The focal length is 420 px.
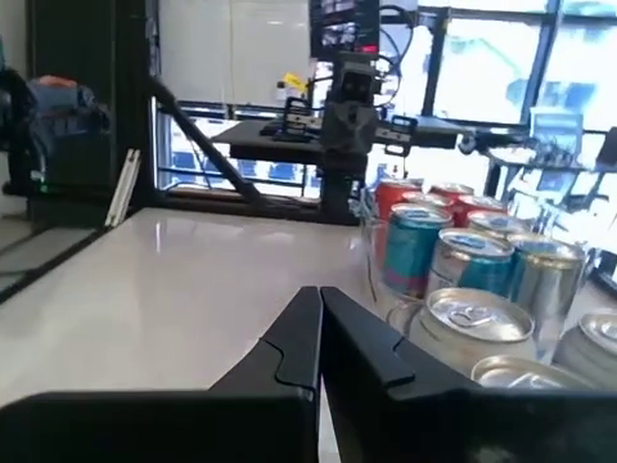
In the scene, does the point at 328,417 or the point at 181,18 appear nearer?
the point at 328,417

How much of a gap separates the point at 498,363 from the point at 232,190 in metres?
0.698

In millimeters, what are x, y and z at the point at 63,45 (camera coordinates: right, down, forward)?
(-1657, -1257, 2701)

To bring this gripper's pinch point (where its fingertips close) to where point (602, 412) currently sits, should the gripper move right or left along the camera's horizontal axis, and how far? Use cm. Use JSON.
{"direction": "right", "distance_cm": 2.1}

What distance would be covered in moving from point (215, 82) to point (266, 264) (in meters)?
3.362

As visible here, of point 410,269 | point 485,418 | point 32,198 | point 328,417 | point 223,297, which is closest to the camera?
point 485,418

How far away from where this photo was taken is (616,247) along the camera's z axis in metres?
0.685

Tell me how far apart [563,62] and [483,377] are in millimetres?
3571

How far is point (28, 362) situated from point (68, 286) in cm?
14.3

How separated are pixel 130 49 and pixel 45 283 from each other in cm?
46.1

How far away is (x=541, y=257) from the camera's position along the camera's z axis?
0.308 m

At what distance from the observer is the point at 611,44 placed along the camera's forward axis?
2.936 meters

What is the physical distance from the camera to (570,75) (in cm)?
305.1

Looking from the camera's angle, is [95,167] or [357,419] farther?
[95,167]

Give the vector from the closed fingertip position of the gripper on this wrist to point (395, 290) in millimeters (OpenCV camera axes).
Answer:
(71, 32, 260)

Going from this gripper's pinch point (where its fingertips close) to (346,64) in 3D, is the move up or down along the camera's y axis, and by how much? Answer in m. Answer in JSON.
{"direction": "up", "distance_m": 0.245}

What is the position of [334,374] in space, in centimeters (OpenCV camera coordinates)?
(0.5, 2.9, 8.5)

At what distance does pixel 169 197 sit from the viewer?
79.4 cm

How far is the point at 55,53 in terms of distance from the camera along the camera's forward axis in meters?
2.743

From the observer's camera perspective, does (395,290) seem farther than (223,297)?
No

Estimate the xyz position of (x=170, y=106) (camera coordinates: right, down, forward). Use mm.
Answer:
(-251, -227, 740)

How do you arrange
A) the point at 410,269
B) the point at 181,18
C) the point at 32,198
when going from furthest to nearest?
the point at 181,18 → the point at 32,198 → the point at 410,269

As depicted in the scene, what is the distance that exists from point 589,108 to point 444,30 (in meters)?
1.177

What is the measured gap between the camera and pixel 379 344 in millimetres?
73

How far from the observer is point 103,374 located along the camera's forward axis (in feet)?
1.106

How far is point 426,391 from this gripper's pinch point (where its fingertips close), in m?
0.053

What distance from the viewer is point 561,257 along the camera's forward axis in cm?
30.9
